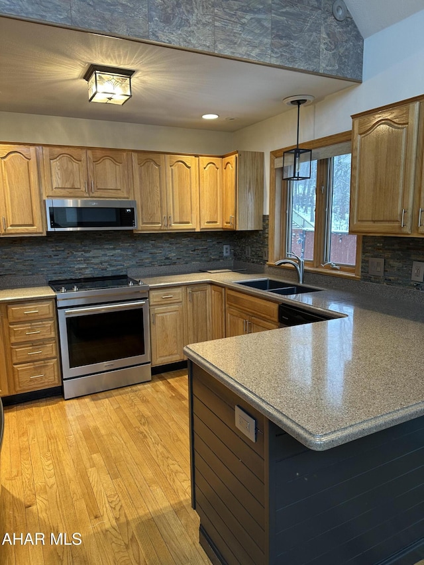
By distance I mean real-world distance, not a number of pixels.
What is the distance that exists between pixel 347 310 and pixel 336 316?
10 cm

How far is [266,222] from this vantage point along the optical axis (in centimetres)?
394

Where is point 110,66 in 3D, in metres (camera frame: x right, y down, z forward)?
(-0.63, -1.33, 2.36)

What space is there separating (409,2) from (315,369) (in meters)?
2.32

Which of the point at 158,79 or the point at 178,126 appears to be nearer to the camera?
the point at 158,79

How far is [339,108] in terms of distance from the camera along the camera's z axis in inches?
117

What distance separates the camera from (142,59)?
227 cm

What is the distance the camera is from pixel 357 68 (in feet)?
8.86

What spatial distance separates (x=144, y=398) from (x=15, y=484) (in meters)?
1.21

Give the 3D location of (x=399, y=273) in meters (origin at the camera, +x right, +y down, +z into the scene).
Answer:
(1.28, -0.06, 2.61)

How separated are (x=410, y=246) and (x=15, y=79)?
285cm

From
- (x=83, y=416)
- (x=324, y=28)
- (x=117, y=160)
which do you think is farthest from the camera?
(x=117, y=160)

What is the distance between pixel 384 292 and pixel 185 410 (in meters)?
1.75

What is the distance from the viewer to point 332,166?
10.6ft

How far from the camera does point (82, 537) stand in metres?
1.85

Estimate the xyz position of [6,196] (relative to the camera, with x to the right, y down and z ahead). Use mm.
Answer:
(-1695, -712, 3174)

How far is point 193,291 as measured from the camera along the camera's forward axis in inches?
148

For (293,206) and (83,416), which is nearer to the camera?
(83,416)

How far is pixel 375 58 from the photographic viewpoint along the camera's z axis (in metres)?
2.62

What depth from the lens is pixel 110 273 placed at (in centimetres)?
394

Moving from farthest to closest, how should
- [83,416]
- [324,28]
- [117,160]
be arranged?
[117,160] → [83,416] → [324,28]

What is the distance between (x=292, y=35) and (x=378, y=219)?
1.26m

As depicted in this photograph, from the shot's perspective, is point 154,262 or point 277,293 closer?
point 277,293
